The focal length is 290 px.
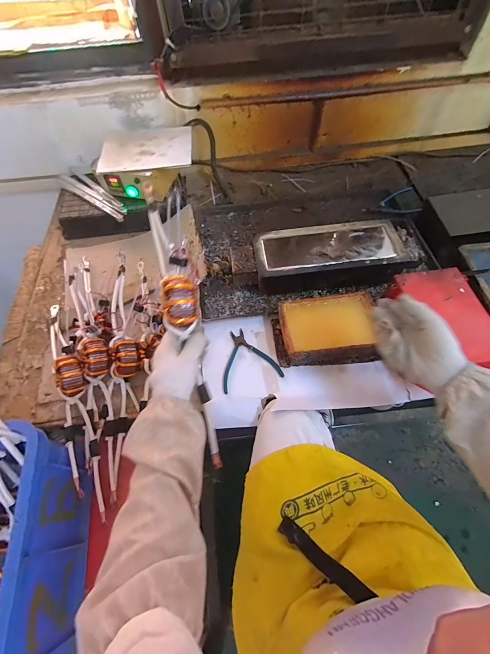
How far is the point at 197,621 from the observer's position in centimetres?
28.7

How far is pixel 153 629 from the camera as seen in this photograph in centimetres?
23.6

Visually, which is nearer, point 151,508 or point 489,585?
point 151,508

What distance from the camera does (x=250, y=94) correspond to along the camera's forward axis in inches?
33.25

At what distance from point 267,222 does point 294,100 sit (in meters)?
0.38

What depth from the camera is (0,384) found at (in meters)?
0.64

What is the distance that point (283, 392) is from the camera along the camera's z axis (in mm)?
589

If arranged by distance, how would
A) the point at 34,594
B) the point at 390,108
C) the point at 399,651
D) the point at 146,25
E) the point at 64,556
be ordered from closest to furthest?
the point at 399,651 < the point at 34,594 < the point at 64,556 < the point at 146,25 < the point at 390,108

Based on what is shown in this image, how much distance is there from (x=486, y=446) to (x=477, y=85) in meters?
1.08

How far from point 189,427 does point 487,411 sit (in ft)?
1.18

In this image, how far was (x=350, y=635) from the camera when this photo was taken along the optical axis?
24.5 cm

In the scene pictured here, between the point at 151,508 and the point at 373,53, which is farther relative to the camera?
the point at 373,53

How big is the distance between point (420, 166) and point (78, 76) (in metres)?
1.09

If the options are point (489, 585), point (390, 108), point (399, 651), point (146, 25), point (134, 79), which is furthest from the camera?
point (489, 585)

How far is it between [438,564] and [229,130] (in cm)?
113.1

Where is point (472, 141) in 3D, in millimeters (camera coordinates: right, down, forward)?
(787, -642, 1007)

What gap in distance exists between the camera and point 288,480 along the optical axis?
472mm

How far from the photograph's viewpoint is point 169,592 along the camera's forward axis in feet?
0.90

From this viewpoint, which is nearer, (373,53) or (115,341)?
(115,341)

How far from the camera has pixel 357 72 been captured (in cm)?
81.7

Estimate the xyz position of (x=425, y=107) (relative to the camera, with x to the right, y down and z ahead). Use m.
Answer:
(0.577, -0.699, 0.928)

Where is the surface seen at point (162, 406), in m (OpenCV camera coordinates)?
(-0.104, 0.100, 0.366)

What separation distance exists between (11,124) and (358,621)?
51.31 inches
